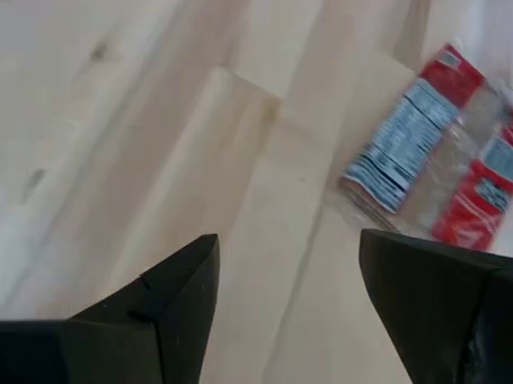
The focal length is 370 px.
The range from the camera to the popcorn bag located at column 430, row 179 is 23.2 centimetres.
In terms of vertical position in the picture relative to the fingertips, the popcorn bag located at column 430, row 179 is further up.
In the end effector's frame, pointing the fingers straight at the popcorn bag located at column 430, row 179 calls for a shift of 10.1 centimetres to the right and 2.1 centimetres down.
